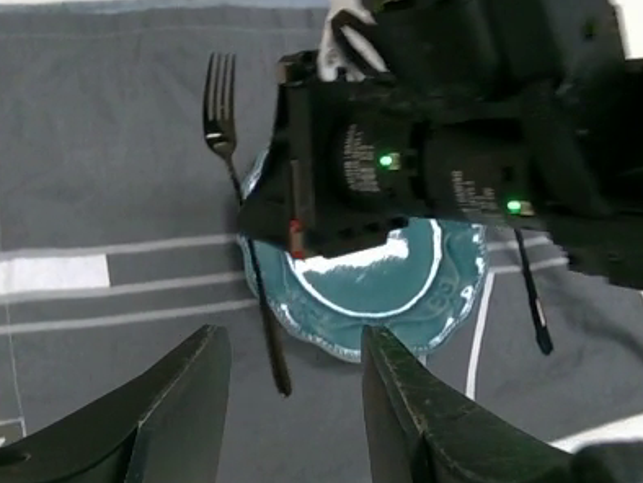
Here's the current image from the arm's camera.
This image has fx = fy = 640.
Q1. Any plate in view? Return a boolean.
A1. true

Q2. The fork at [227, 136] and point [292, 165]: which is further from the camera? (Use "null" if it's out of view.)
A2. the fork at [227, 136]

